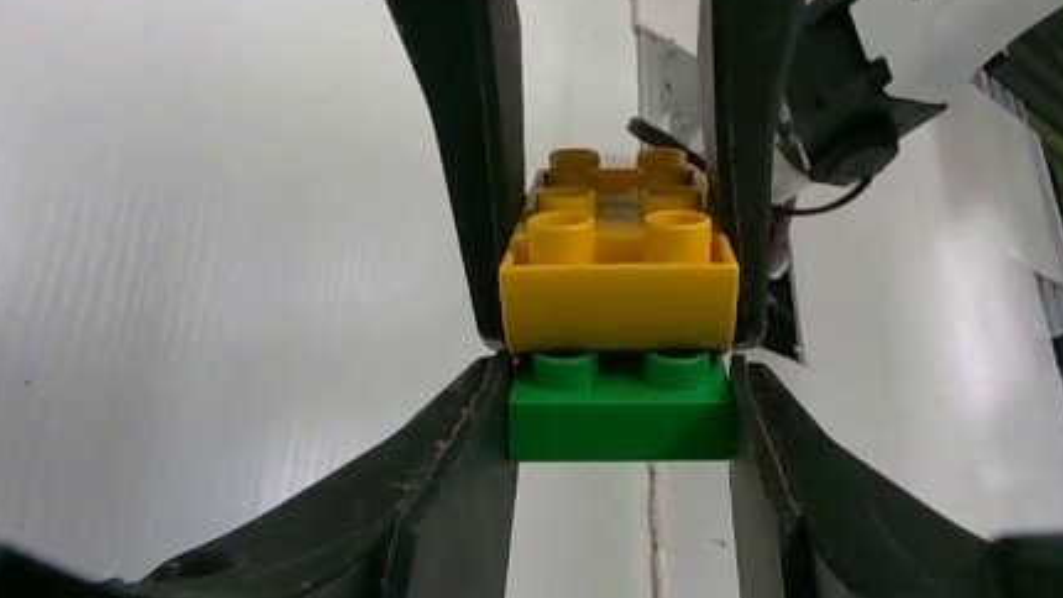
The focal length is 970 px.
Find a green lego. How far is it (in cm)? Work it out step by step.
Pixel: (577, 404)
Edge pixels: (621, 354), (621, 458)
Size in pixels = 458 - 354 = 104 px
Physical size ≈ 1.5 cm
Depth = focal length · physical size / size in pixels = 970 · 1.5 / 104 = 14.0 cm
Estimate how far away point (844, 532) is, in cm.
8.1
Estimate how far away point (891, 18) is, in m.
0.466
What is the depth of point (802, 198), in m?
0.680
